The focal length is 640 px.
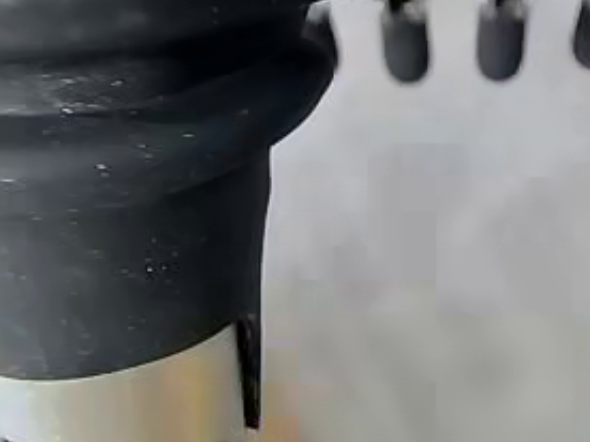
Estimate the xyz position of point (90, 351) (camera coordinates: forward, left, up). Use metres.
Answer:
(0.069, 0.019, -0.012)

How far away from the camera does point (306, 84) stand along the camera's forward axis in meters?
0.065

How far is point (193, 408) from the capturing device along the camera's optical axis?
7.6cm

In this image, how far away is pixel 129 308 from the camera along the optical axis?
0.067 meters

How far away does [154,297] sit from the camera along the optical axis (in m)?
0.067

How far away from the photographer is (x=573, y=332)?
579 millimetres

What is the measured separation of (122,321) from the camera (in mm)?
68

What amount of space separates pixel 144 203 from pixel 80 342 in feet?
0.054

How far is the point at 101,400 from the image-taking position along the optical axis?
72 mm

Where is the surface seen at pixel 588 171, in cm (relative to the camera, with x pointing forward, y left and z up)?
(53.8, -26.0, 4.2)

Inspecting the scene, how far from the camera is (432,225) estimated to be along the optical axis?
0.631 m

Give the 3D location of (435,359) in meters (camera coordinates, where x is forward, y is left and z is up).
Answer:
(0.667, -0.145, -0.145)

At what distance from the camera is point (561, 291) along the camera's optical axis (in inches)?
22.71
